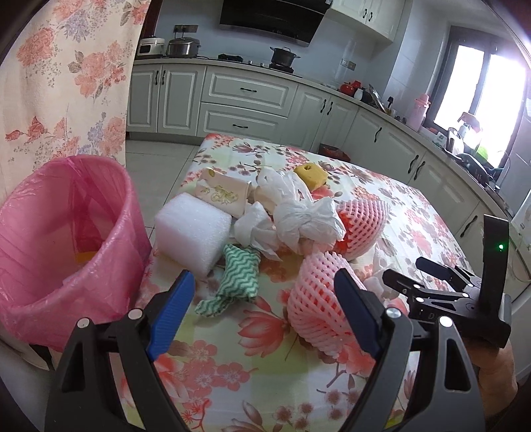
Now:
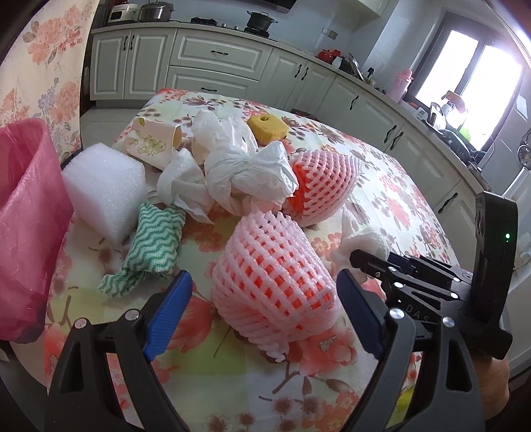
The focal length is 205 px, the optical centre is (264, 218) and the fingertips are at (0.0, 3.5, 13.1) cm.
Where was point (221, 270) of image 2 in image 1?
[299, 293]
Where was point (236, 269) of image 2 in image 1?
[311, 292]
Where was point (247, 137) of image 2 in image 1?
[303, 191]
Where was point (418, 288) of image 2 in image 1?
[437, 298]
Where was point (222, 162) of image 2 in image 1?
[291, 215]
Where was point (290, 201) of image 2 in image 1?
[337, 241]
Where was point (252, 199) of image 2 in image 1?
[314, 243]
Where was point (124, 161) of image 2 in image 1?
[214, 212]
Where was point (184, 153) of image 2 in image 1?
[259, 206]
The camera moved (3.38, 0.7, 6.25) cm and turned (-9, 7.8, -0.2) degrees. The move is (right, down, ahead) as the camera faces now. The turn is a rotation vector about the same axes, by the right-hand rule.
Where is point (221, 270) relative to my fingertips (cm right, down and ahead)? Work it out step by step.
In image 1: (299, 293)
Lens distortion: small
Corrected for the turn = (299, 293) rotated by (9, -7.8, 0.2) degrees = (270, 257)
Shift in x = 270 - 221 = 49 px
Pixels from centre = 270 - 264 = 6 px
Depth = (focal length * move right - pixels from centre * move ahead) / shift = (205 * 3.38 - 6 * 6.25) / 49 = (692.9 - 37.5) / 49 = 655.4 / 49 = 13.4 cm
Right of the camera = (x - centre x) * depth / focal length = (221 - 264) * 13.4 / 205 = -2.8 cm
Down from the camera = (y - centre y) * depth / focal length = (270 - 218) * 13.4 / 205 = 3.4 cm
From the fingertips = (right, down, depth) - fingertips = (-2.8, 3.4, 13.4) - (0.0, 3.5, 13.1) = (-2.8, -0.1, 0.3) cm
If I closed now, would that point be between the fingertips? maybe
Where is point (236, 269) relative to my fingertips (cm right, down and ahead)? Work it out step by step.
In image 1: (311, 292)
Lens distortion: too large to triangulate
Depth: about 11.8 cm
Right of the camera = (x - centre x) * depth / focal length = (236 - 264) * 11.8 / 205 = -1.6 cm
Down from the camera = (y - centre y) * depth / focal length = (269 - 218) * 11.8 / 205 = 2.9 cm
From the fingertips = (right, down, depth) - fingertips = (-1.6, 2.9, 11.8) - (0.0, 3.5, 13.1) = (-1.6, -0.6, -1.3) cm
If I closed now, would that point be between the fingertips? yes
